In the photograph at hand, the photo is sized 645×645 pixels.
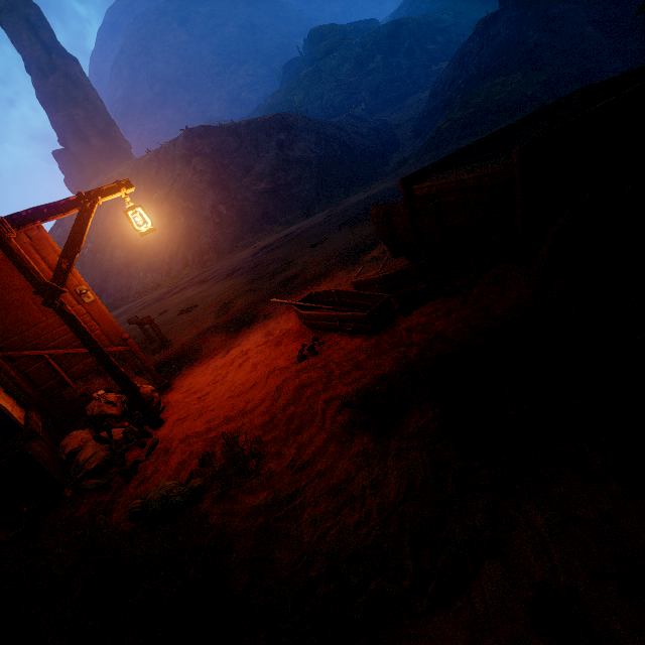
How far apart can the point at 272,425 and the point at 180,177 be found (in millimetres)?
37364

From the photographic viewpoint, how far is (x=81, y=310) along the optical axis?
5.08 meters

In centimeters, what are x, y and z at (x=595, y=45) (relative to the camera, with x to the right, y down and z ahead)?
(1605, -1629, 1898)

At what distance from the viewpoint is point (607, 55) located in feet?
60.7

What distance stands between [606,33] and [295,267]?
24678 millimetres

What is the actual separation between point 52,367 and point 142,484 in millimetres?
2604

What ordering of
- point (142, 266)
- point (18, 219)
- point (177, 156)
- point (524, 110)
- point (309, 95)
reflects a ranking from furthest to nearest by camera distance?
point (309, 95)
point (177, 156)
point (142, 266)
point (524, 110)
point (18, 219)

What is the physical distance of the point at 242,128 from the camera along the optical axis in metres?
33.8

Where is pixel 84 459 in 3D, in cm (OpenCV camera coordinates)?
(-298, 171, 403)

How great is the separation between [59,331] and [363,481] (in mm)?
5096

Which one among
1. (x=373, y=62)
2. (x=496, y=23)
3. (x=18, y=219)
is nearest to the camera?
(x=18, y=219)

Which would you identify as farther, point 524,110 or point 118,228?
point 118,228

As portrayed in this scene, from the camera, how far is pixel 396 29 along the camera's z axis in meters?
53.5

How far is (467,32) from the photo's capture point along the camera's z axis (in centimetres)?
5369

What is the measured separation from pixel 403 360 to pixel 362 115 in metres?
52.5

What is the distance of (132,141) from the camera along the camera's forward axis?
79438 mm

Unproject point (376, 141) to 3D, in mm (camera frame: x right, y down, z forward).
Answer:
(5554, -18634, 33219)

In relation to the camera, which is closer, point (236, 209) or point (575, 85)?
point (575, 85)

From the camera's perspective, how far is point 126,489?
3.60 meters

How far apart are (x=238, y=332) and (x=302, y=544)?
17.2ft

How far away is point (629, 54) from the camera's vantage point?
1797 centimetres

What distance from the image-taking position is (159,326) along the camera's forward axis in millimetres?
11562

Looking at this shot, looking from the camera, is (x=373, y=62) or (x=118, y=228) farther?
(x=373, y=62)
